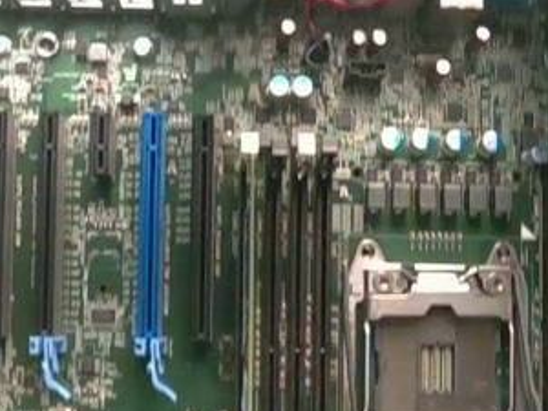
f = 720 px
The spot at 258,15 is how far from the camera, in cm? Around 31.1 cm.
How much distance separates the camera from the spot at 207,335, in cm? Around 28.2 cm.
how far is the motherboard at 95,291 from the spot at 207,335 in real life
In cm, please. Around 4.9 cm.
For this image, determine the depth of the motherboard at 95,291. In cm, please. Around 28.7 cm.
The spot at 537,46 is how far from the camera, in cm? Around 31.9 cm.
